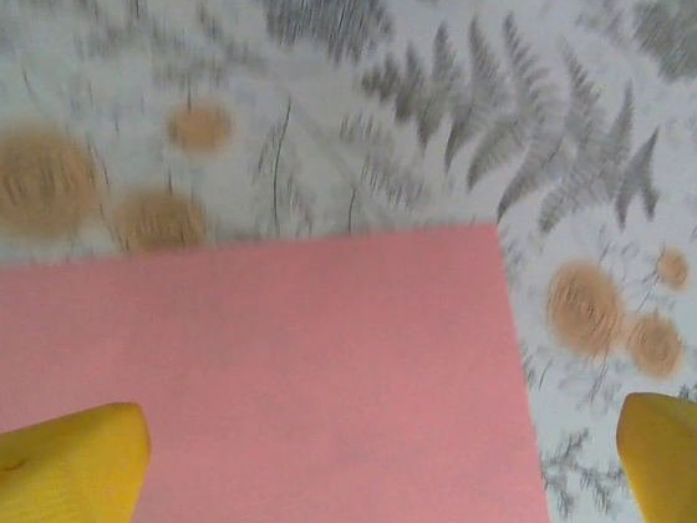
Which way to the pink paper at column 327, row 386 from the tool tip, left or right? left
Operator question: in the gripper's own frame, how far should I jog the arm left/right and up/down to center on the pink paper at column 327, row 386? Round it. left by 2 cm, down by 5 cm
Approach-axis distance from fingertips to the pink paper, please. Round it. 6 cm
